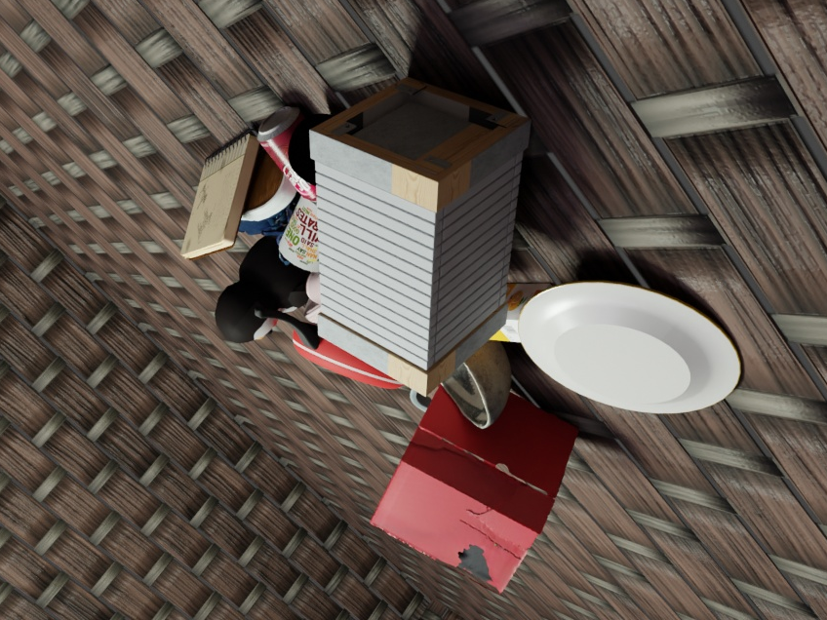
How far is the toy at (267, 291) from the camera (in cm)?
145.7
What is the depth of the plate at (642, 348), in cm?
94.9
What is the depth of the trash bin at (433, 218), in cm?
88.0
